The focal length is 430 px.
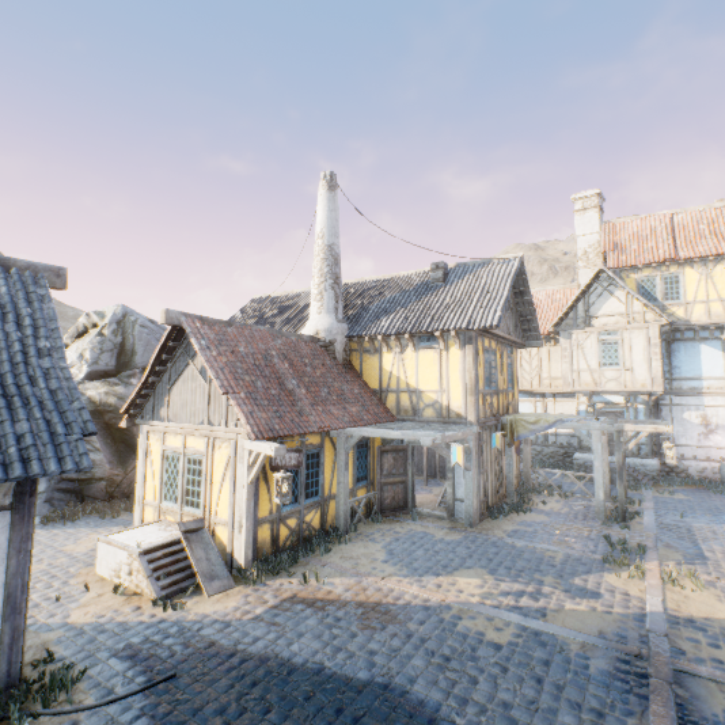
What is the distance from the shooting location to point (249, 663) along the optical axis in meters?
6.59

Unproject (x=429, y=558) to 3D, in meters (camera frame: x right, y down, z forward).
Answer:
(1.59, 4.67, 10.69)

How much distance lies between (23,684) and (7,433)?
330 centimetres

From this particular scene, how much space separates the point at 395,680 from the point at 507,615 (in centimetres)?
279

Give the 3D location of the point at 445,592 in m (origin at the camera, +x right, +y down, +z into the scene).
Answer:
(1.65, 4.57, 8.95)

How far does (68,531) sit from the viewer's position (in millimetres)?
12189

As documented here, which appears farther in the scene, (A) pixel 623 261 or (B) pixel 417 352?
(A) pixel 623 261

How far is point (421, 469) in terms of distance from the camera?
67.1 ft

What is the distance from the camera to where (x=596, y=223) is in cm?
2330

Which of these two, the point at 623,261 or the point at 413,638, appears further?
the point at 623,261

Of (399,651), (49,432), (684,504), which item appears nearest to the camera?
(49,432)

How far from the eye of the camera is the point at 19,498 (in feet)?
19.0

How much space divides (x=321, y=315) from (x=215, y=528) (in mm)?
7913

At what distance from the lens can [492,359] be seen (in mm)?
15301

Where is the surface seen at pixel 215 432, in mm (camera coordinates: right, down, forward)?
(-3441, 1609, 10129)

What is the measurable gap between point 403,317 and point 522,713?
11122 mm

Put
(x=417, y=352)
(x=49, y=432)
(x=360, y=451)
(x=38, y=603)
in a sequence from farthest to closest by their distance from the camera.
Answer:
(x=417, y=352) → (x=360, y=451) → (x=38, y=603) → (x=49, y=432)

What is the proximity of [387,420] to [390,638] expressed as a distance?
24.5 ft

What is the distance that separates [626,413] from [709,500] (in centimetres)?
468

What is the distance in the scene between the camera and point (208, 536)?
387 inches

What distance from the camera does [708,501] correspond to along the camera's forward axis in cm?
1657

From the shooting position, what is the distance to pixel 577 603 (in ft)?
28.2

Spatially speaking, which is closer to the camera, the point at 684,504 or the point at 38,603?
the point at 38,603
